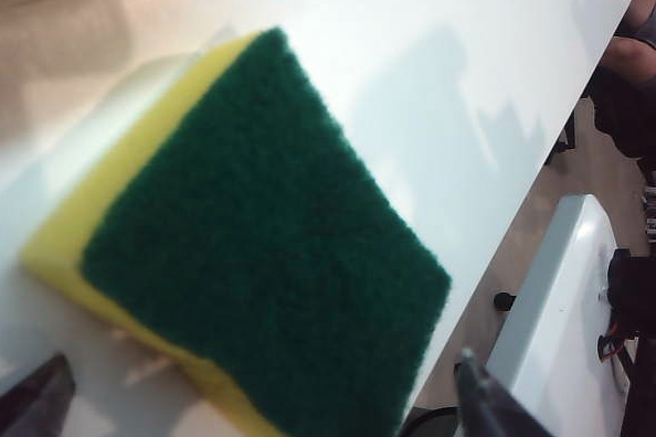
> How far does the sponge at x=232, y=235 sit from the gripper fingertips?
3 cm.
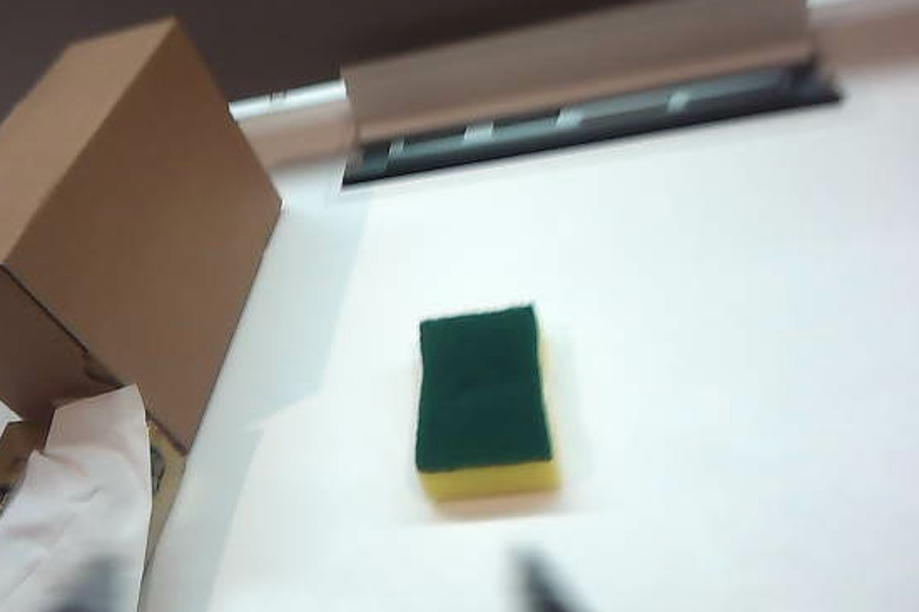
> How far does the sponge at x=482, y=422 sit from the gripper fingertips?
30 cm.
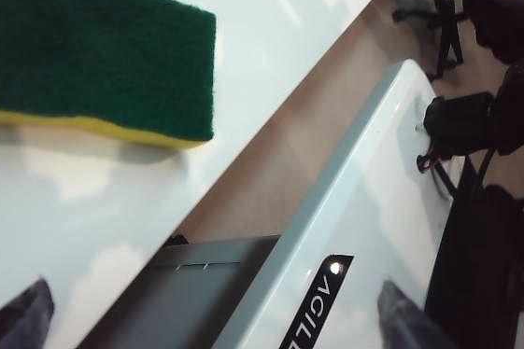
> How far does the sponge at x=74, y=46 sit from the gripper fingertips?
12 cm.
